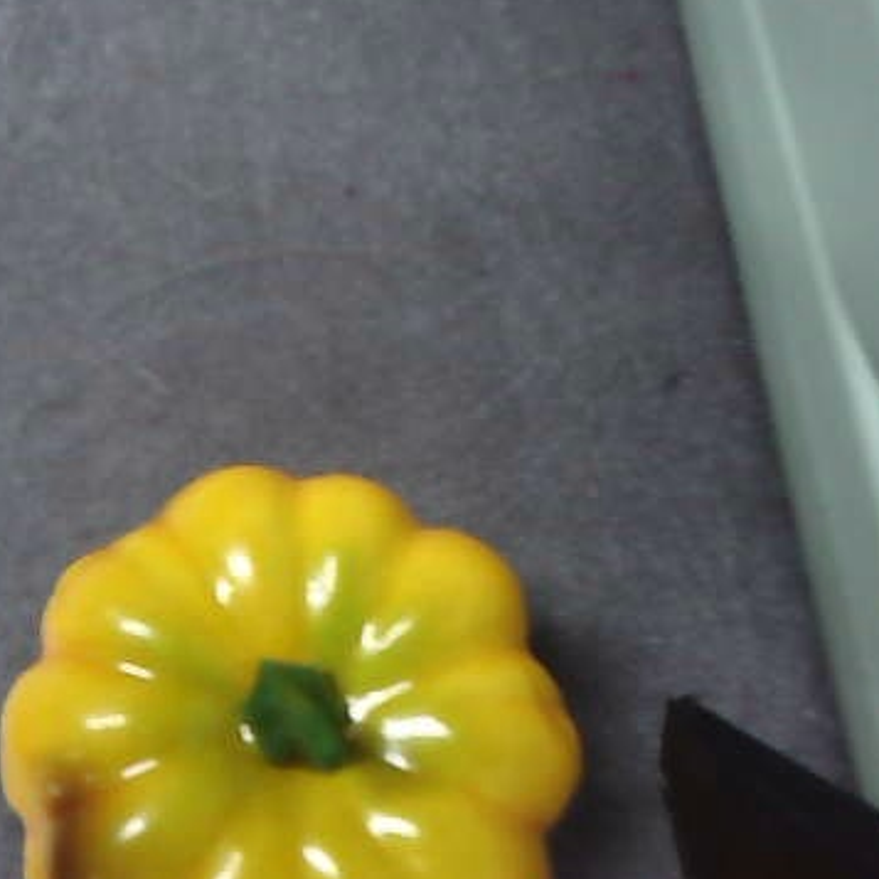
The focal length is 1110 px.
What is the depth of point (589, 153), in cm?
22.3
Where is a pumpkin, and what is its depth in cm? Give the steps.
Position in the image: (289, 749)
Edges: (1, 754), (577, 754)
Size in the image = 577 - 1 = 576 px
Real size ~ 6.7 cm
Distance from the camera = focal length * real size / size in the image = 1110 * 6.7 / 576 = 12.9 cm
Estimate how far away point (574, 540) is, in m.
0.20
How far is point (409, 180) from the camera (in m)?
0.22
